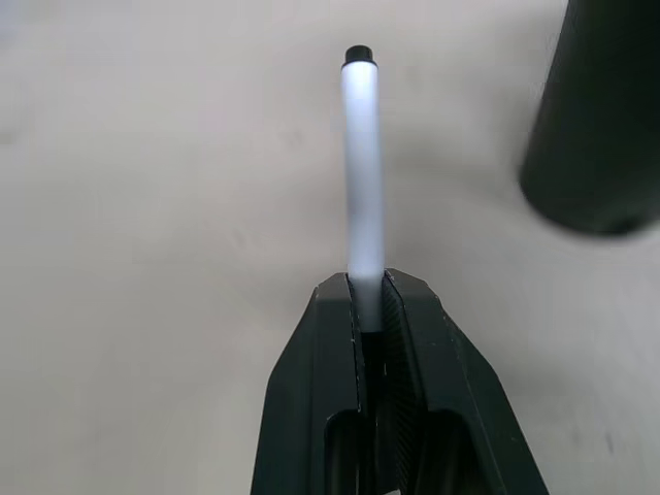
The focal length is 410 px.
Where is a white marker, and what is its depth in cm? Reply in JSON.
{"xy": [363, 185], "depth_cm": 9.0}
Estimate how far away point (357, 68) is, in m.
0.092
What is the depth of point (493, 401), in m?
0.060
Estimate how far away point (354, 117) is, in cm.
9.2
